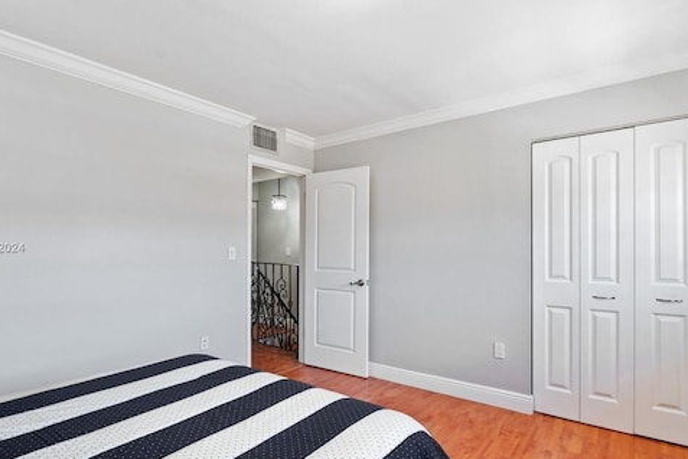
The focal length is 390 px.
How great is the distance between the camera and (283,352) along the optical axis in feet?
15.2

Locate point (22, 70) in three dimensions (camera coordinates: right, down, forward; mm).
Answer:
(-1914, -947, 2177)

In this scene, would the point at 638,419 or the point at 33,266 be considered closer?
the point at 33,266

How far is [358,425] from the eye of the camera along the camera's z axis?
1.41 metres

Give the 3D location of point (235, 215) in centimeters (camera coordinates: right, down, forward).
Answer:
(-99, -12, 347)

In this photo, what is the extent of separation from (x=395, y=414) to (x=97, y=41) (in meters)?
2.55

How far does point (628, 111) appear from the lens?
2.86 metres

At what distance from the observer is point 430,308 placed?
3540 mm

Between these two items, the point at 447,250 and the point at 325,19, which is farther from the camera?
the point at 447,250

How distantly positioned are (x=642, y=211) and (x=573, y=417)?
4.88 feet

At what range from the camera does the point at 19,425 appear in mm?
1258

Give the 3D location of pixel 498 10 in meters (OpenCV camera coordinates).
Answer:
(0.76, -1.09, 2.13)

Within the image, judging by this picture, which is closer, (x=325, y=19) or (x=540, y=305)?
(x=325, y=19)

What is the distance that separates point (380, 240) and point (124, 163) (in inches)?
91.3

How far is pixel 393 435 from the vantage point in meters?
1.36

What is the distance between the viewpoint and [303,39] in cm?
229

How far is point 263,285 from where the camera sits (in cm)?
595

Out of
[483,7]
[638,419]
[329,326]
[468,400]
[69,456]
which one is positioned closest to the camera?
[69,456]

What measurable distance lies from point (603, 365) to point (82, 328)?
11.5ft

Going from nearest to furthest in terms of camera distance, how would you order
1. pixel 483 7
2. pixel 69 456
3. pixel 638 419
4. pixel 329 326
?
pixel 69 456 → pixel 483 7 → pixel 638 419 → pixel 329 326

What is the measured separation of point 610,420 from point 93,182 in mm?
3838

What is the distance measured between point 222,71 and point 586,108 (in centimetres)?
253

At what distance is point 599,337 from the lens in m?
2.87
